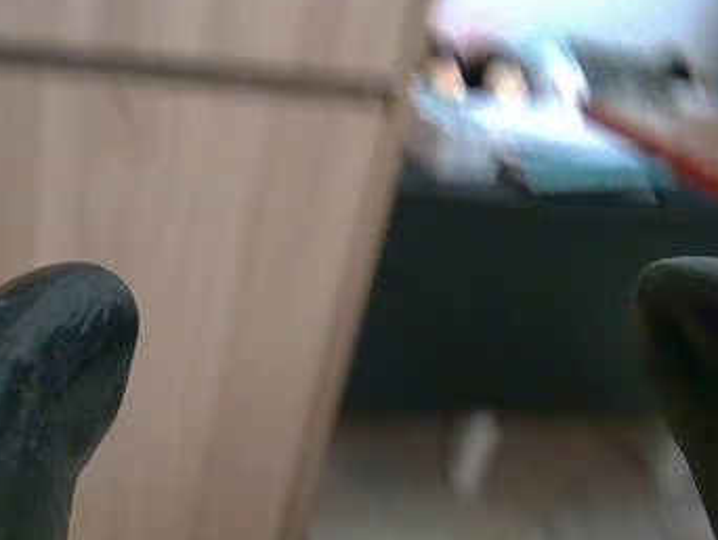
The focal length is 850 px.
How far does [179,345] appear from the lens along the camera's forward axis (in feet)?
2.531

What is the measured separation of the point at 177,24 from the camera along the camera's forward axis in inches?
24.83

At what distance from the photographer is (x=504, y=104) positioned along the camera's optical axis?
124.6cm

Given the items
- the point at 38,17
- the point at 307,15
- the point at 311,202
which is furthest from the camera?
the point at 311,202

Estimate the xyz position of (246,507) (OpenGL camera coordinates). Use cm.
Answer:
(-12.1, -25.4, -89.4)

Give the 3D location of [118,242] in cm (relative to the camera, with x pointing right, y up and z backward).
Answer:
(-20.4, 2.3, -70.1)

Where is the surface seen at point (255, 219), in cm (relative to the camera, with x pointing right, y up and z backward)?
(-9.1, 4.3, -73.5)

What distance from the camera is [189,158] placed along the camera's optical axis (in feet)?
2.252

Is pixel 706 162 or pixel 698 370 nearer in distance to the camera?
pixel 698 370

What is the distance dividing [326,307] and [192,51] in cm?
27.7

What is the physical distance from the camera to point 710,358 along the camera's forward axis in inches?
3.63

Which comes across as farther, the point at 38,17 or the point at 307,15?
the point at 307,15

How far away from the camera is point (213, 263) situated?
74.2 centimetres

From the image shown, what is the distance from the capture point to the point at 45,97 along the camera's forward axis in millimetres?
622

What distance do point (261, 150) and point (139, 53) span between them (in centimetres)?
13.0

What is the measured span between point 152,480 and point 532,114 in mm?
716

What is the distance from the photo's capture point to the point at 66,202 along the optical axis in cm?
66.8

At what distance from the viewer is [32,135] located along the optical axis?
2.075ft

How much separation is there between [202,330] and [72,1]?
314 millimetres

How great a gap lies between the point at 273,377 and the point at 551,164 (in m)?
0.447

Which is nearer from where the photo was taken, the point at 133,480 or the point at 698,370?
the point at 698,370

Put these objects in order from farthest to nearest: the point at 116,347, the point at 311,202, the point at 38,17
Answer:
1. the point at 311,202
2. the point at 38,17
3. the point at 116,347

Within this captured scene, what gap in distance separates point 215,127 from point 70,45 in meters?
0.131
